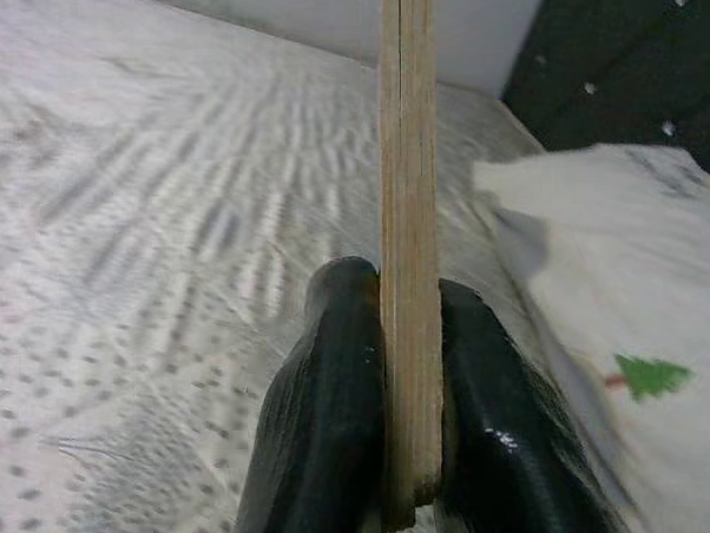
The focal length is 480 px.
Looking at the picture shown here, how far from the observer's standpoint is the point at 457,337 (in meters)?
0.070

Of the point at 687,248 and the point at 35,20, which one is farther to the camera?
the point at 35,20

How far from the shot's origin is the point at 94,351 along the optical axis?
35.5 cm

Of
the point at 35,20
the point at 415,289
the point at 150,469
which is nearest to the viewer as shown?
the point at 415,289

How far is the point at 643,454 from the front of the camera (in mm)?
337

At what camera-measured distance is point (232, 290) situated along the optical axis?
449 millimetres

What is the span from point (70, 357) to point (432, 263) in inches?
13.98

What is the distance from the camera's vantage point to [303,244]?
54.3cm

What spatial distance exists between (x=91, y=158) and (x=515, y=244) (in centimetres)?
51.5

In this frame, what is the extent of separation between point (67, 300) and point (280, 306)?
0.171m

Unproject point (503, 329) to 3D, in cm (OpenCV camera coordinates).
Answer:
(2.3, 1.0, 7.5)

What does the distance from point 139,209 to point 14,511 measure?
313mm

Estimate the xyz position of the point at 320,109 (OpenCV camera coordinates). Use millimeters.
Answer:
(-67, -303, 921)

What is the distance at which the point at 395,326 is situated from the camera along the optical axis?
6.7 centimetres

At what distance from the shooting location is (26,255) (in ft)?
1.359

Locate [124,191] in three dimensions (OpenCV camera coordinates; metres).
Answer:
(-0.252, -0.082, 0.527)

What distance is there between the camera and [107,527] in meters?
0.270

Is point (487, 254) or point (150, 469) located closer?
point (150, 469)

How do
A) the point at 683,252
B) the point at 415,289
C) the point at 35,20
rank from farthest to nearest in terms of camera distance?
the point at 35,20
the point at 683,252
the point at 415,289

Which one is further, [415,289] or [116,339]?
[116,339]

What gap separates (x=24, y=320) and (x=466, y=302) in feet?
1.271

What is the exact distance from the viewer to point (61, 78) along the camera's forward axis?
2.357 ft

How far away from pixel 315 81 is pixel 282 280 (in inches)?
28.03
